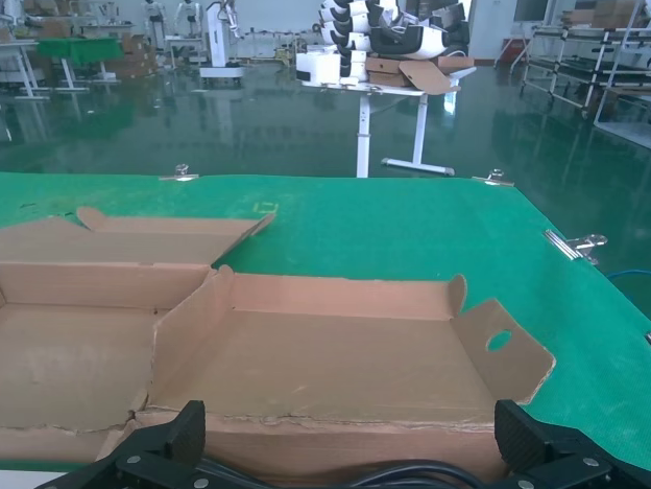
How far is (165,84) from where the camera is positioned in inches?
195.25

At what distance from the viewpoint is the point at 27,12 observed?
4.488 m

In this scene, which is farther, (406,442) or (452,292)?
(452,292)

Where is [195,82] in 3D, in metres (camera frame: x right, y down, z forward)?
(-1.614, -2.017, 5.073)

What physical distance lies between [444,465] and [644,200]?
2.759m

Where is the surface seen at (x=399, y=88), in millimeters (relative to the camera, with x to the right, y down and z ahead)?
(310, -658, 1724)

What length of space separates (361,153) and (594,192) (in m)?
1.496

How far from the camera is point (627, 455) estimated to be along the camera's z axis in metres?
0.269

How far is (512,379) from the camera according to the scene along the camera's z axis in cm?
27.4

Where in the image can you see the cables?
(429, 467)

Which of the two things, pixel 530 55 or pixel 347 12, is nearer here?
pixel 347 12

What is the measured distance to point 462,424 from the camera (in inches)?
9.63

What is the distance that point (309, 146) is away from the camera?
3.195 meters

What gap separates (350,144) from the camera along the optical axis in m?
3.215

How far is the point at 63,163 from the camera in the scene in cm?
288.0

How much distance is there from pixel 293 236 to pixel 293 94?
14.409 ft

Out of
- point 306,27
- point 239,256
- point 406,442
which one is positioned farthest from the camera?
point 306,27

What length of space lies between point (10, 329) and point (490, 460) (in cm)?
44.7
